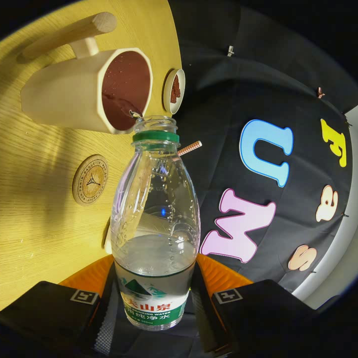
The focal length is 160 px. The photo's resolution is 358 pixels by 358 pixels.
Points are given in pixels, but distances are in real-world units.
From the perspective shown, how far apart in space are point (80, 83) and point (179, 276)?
0.500 feet

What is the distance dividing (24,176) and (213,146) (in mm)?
699

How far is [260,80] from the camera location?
2.320 feet

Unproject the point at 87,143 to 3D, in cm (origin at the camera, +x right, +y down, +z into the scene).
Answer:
(-15.2, -7.1, 23.7)

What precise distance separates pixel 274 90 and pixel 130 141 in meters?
0.916

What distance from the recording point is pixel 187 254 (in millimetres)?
95

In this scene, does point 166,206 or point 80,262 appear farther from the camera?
point 80,262

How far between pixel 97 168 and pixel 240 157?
620 millimetres

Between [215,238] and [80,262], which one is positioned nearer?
[80,262]

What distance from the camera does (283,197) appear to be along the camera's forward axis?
0.692 m

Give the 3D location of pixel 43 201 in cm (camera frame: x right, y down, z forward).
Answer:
(-17.8, 3.3, 16.0)

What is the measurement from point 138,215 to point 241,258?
82.0cm

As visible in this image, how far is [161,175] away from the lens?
0.313 feet

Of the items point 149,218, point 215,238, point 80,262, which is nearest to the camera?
point 149,218

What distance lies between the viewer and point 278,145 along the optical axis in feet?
2.292

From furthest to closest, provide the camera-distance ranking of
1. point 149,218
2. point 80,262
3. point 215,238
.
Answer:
point 215,238 → point 80,262 → point 149,218

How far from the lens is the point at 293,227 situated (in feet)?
2.246

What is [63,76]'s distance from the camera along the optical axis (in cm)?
6.3

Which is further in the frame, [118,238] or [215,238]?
[215,238]

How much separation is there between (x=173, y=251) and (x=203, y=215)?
0.644 m

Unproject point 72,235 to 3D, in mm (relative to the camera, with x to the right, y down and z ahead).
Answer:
(-187, 115, 227)

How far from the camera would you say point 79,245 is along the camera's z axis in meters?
0.254

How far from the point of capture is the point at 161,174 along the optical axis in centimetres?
9.6
